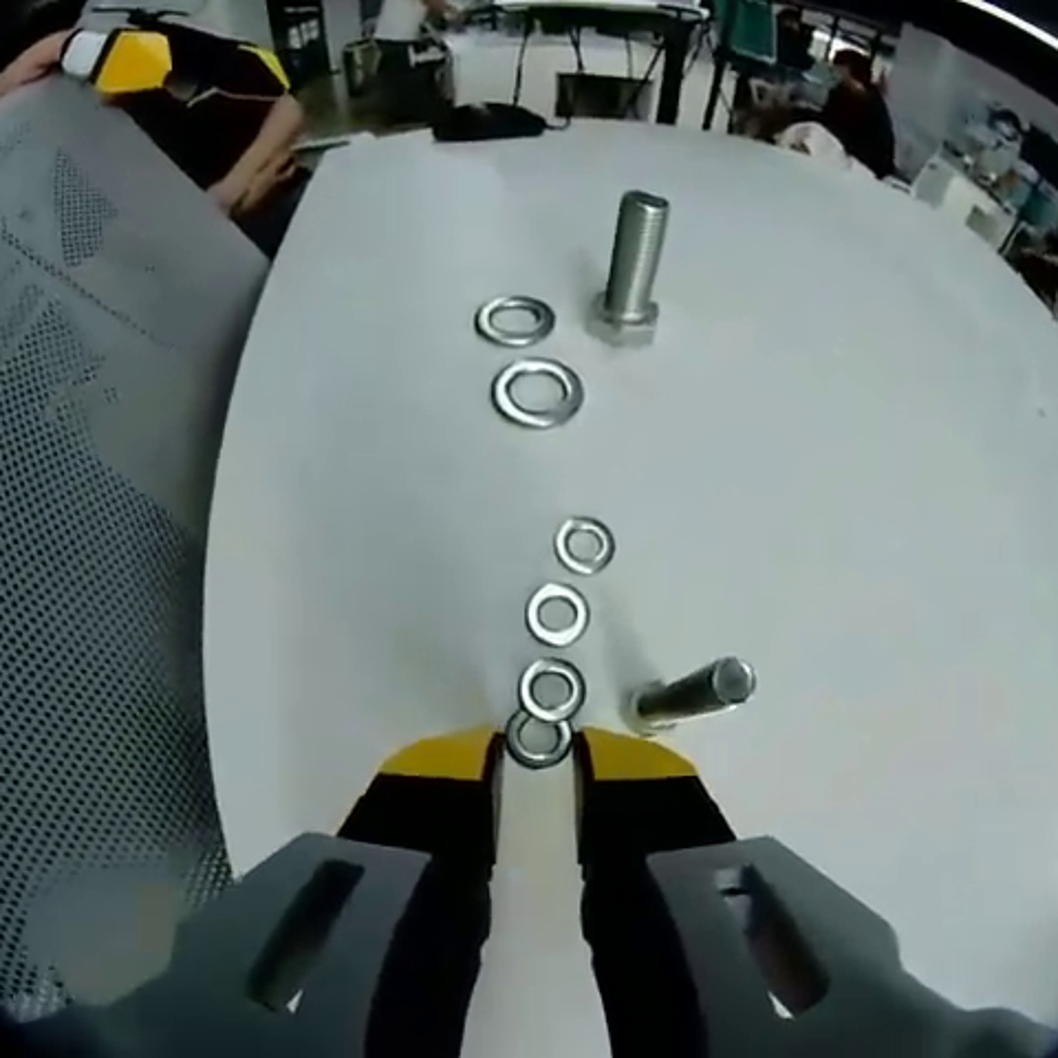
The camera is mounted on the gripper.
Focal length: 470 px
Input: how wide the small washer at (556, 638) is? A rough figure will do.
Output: 2 cm.
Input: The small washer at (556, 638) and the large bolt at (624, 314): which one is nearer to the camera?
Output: The small washer.
